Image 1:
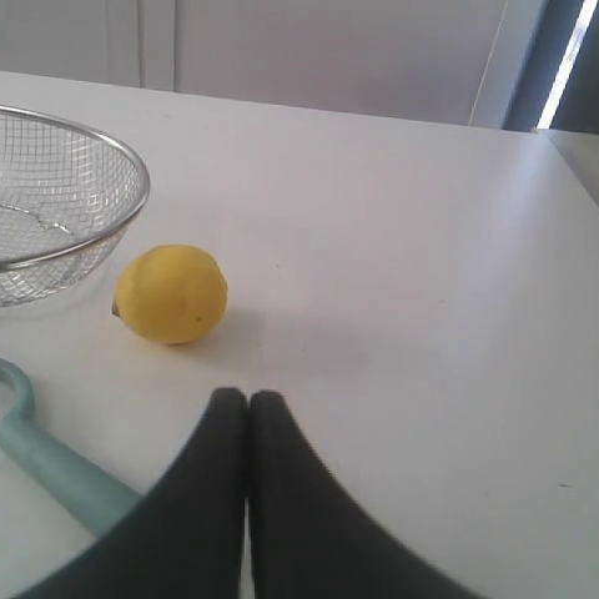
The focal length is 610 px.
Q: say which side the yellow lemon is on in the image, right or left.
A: left
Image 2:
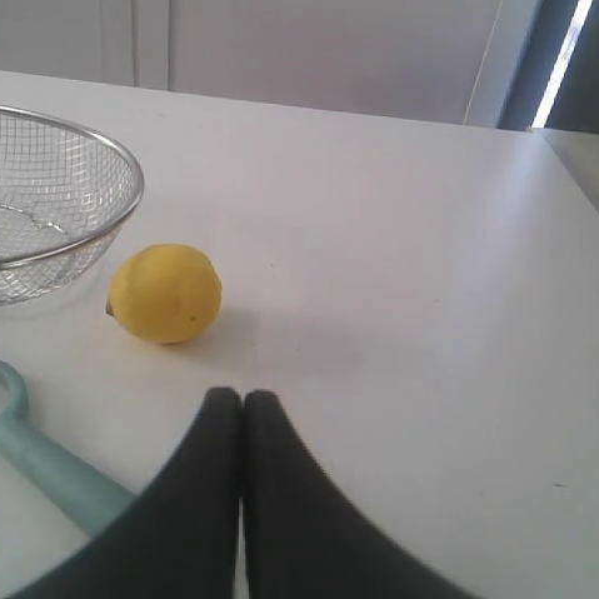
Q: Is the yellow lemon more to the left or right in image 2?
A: left
